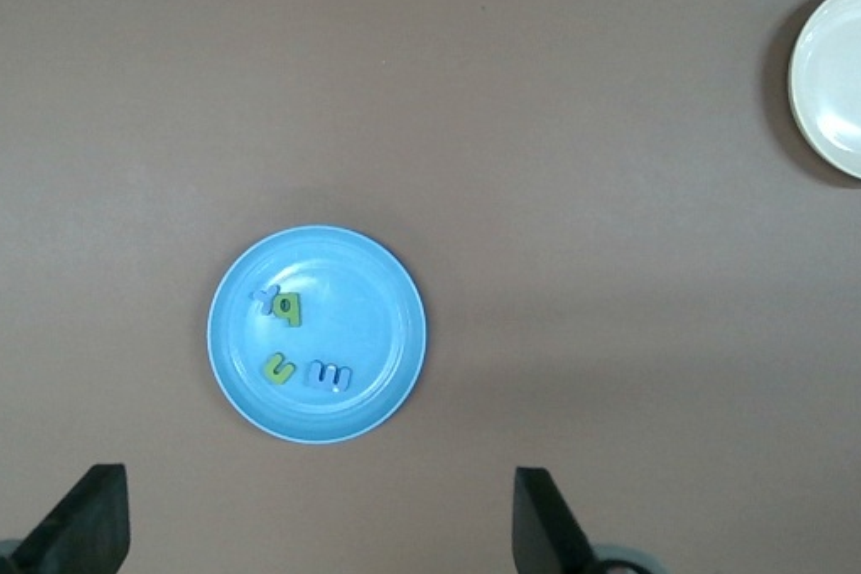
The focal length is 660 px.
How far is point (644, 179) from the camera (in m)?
0.639
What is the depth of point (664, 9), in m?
0.641
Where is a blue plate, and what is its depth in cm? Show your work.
Location: (316, 333)
Edge pixels: (208, 335), (424, 335)
Size in pixels = 424 - 208 = 216 px
Real size ≈ 19.9 cm
Depth = focal length · real size / size in pixels = 660 · 19.9 / 216 = 60.8 cm
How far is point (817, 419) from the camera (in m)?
0.647
